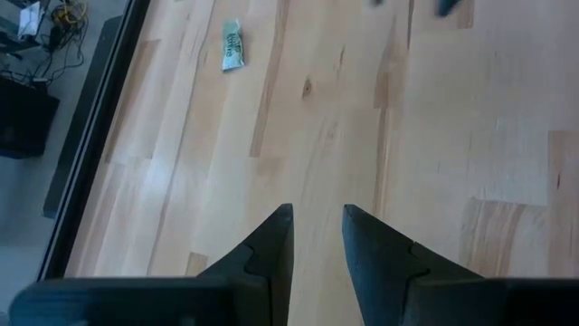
Query: how should the end effector move to reach the green-white paper packet located at (232, 28), relative to itself
A: 7.8 cm right / 8.8 cm down / 25.8 cm forward
B: 7.8 cm left / 8.8 cm down / 25.8 cm forward
C: 7.8 cm left / 8.8 cm up / 25.8 cm forward
D: 7.8 cm right / 8.8 cm up / 25.8 cm forward
Result: C
